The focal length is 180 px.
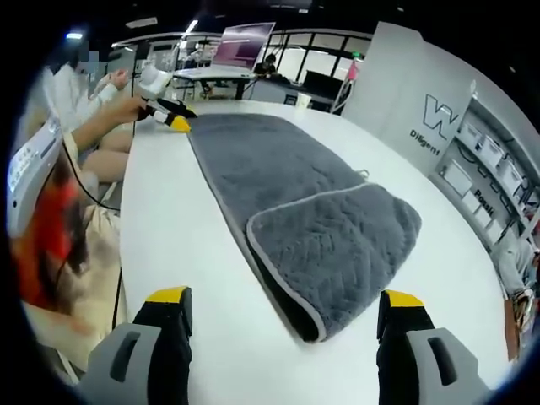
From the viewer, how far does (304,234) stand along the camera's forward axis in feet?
0.656

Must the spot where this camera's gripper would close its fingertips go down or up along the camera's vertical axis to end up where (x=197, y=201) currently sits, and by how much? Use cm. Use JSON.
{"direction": "up", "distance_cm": 6.7}

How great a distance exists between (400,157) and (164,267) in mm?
1092

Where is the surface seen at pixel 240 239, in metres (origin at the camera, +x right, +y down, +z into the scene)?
(-0.042, 0.030, 0.184)

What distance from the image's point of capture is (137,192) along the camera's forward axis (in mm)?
187

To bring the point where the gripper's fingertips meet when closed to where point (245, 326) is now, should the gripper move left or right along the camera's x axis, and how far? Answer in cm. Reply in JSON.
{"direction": "left", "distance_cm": 4.1}

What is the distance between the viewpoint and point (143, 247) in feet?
0.469

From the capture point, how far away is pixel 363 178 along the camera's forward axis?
38.1cm

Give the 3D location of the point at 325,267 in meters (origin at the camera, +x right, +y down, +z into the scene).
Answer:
(0.046, 0.058, 0.173)

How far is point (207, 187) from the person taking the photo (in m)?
0.233

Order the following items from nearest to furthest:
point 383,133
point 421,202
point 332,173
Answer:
point 332,173, point 421,202, point 383,133

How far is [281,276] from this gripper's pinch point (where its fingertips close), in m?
0.026

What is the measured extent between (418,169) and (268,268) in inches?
107.93

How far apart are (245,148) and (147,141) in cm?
22.2

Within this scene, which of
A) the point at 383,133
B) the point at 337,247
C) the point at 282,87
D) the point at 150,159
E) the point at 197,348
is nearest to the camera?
the point at 197,348

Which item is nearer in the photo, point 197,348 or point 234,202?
point 197,348

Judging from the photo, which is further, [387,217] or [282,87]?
[282,87]

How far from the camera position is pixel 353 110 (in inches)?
90.38

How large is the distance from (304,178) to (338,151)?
0.250 metres

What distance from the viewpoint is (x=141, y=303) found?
10.6 centimetres

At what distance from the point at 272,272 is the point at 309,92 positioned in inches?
106.12

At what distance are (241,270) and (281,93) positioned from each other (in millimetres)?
2364

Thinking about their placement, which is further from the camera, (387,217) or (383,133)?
(383,133)

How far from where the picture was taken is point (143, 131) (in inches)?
12.20

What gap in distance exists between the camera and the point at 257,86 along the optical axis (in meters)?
2.085

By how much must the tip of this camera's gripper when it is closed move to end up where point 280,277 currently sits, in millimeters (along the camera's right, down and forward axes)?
(-11, 4, 22)

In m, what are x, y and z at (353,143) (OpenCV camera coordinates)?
(0.282, -0.262, 0.615)
